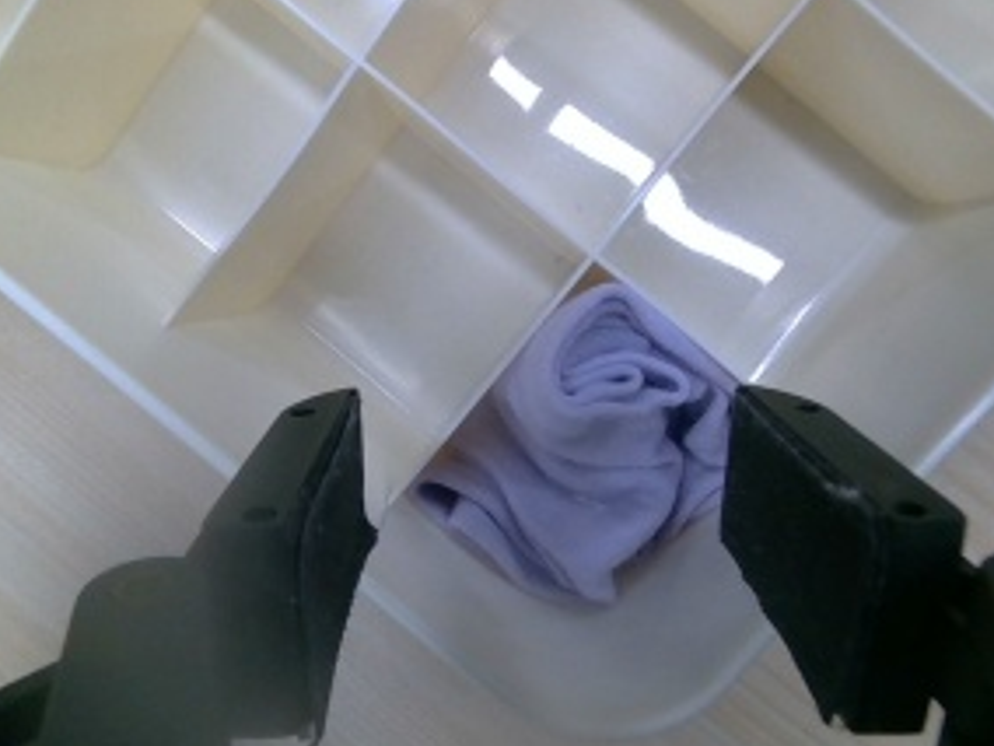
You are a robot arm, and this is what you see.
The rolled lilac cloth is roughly 62 mm across.
